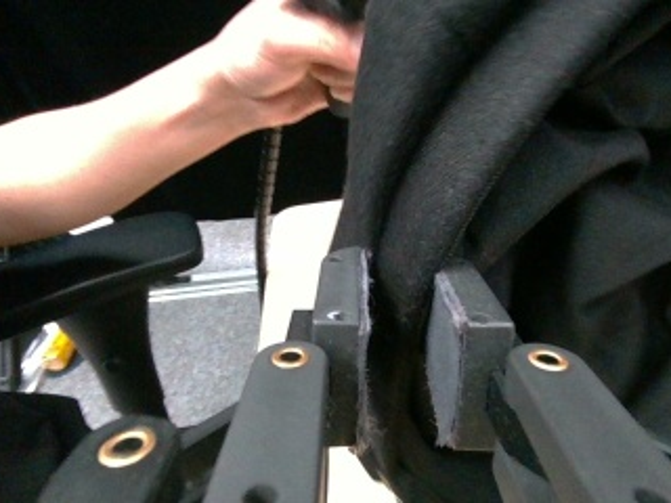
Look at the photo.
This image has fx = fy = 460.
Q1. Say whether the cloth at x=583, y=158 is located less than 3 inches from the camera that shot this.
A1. no

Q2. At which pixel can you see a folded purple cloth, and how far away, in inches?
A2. I don't see the folded purple cloth anywhere in the frame.

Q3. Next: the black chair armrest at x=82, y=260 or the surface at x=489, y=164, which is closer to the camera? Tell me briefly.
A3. Going with the surface at x=489, y=164.

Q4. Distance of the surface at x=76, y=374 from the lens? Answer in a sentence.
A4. I'd say 49.0 inches.

